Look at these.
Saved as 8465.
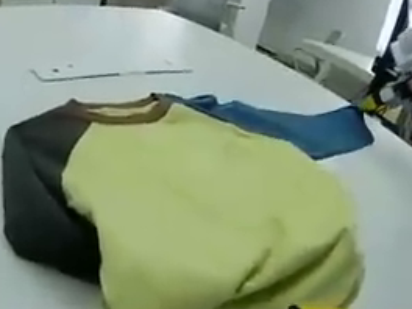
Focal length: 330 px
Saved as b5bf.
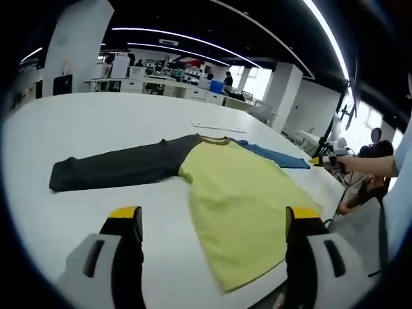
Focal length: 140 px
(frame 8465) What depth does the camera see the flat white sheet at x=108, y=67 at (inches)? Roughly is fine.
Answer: 19 inches
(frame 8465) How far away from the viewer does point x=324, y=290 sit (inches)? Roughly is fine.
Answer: 8 inches
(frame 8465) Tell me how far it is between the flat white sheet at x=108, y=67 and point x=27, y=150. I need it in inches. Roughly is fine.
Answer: 11 inches
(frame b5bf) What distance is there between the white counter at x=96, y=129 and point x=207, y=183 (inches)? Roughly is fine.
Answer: 16 inches
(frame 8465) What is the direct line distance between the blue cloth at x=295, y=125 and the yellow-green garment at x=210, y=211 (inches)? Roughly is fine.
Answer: 12 inches
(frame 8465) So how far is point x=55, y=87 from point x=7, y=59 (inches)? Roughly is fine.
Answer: 5 inches
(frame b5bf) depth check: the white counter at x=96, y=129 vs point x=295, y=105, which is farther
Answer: point x=295, y=105
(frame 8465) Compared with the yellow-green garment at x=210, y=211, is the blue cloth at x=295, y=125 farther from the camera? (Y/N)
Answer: Y
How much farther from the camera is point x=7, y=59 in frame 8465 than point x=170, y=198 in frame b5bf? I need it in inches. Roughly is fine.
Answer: 8 inches
